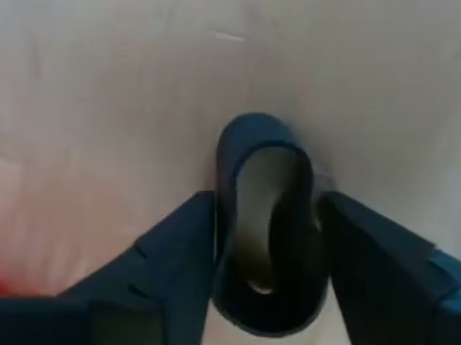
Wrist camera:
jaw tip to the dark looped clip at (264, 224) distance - 4 mm.
